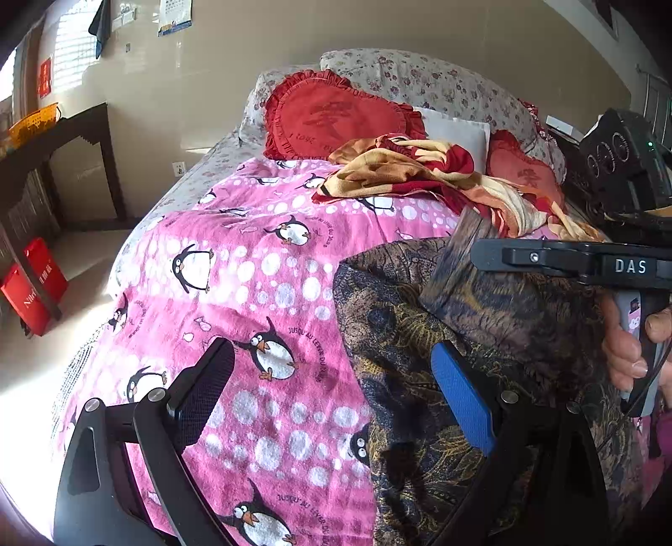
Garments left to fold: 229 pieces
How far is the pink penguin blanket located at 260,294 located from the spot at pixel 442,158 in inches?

about 12.3 inches

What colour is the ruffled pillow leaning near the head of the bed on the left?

The ruffled pillow is red.

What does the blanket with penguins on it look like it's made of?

It looks like it's made of soft, fuzzy fabric.

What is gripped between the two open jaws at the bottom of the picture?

Nothing, it's empty

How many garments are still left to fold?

There are 229 pieces left to fold.

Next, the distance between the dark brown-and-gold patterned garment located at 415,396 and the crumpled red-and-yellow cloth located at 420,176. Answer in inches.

about 10.5 inches

